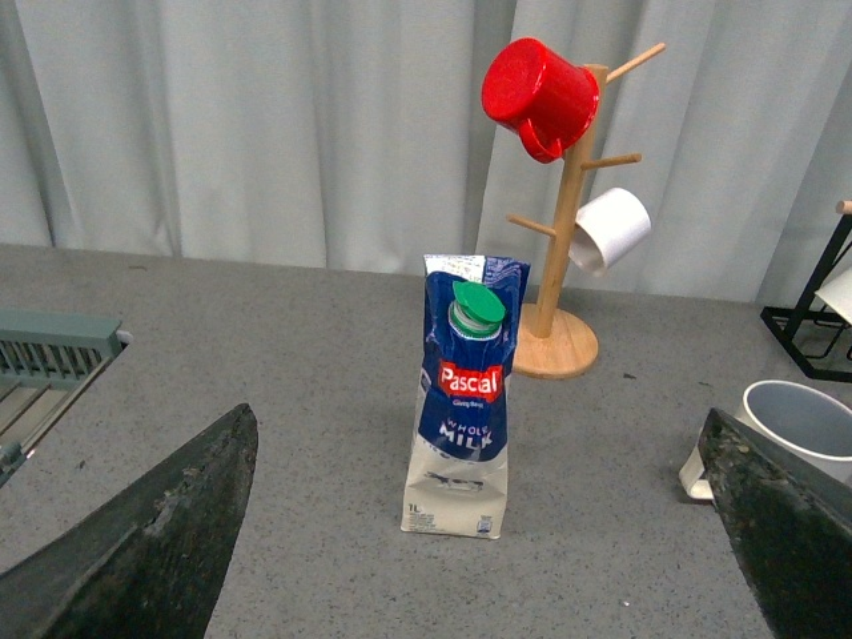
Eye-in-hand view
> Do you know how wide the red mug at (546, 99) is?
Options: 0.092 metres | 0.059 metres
0.092 metres
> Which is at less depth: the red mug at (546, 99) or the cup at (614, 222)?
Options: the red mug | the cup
the red mug
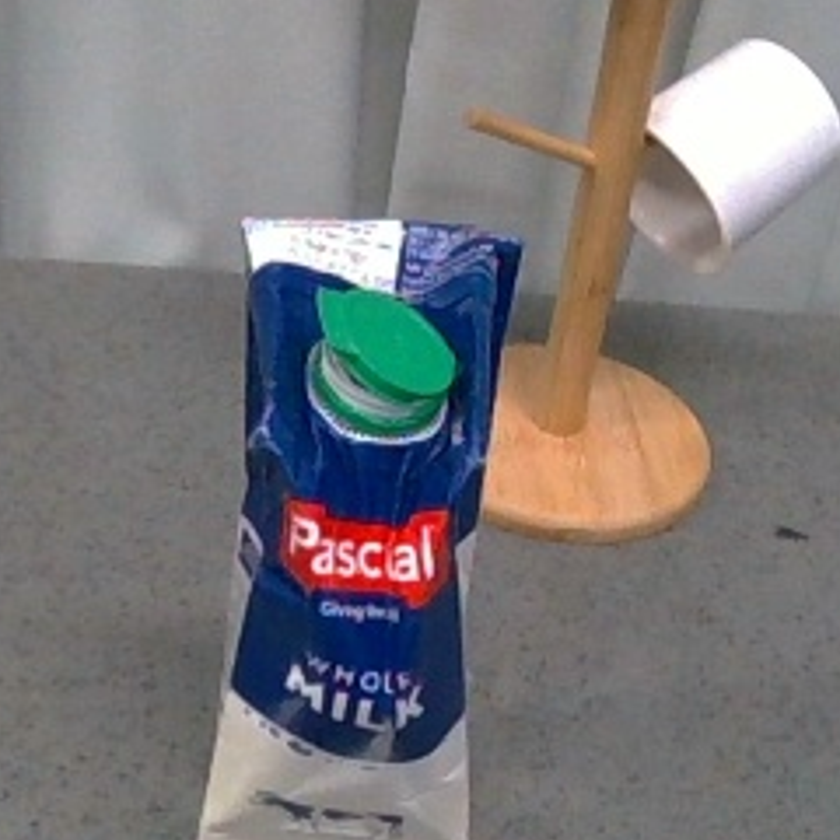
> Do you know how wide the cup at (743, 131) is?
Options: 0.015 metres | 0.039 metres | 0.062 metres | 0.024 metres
0.062 metres
